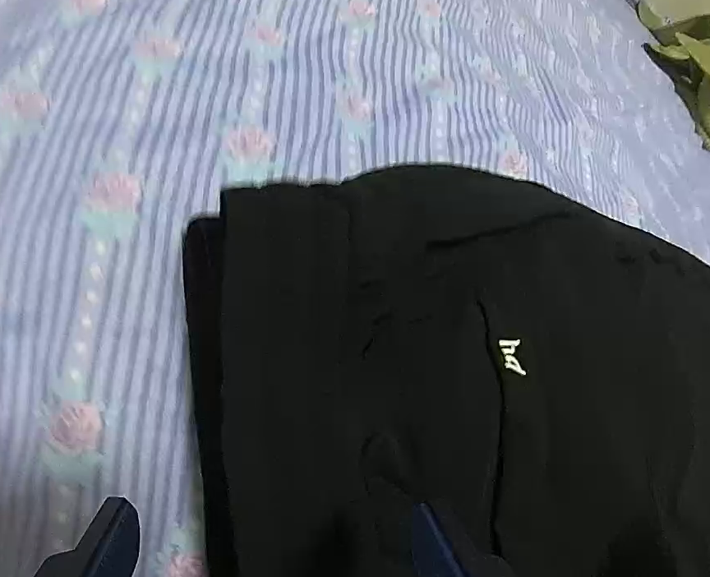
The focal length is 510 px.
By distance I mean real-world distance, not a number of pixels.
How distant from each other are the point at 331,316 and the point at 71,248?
0.097 m

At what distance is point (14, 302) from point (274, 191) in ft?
0.322

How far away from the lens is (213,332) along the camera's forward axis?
0.165 m

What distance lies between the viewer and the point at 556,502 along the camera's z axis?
0.669 ft

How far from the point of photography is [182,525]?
0.147m

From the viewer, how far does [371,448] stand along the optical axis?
0.535ft

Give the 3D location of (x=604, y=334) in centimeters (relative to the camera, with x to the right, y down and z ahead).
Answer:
(14.7, 2.1, 27.0)

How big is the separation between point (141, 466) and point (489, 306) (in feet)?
0.497

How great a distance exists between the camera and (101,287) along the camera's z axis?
162 millimetres

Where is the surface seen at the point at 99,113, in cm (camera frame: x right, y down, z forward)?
(-10.3, -7.9, 18.7)

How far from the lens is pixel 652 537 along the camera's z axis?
0.249 m

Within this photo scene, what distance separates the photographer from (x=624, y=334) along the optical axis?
0.286m

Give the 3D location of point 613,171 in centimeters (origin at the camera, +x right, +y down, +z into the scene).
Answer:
(22.1, -10.7, 38.5)

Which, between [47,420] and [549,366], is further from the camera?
[549,366]

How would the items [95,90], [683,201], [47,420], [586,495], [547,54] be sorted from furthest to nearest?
[683,201], [547,54], [586,495], [95,90], [47,420]

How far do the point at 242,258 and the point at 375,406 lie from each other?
0.070 metres

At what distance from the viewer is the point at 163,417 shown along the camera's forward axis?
15.7cm

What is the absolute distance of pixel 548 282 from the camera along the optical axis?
244 millimetres

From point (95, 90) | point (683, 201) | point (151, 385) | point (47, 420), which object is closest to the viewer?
point (47, 420)

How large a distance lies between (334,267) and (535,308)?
4.37 inches

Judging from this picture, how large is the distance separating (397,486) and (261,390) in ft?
0.196

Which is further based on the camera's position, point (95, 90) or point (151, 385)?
point (95, 90)

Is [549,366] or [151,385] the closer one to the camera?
[151,385]
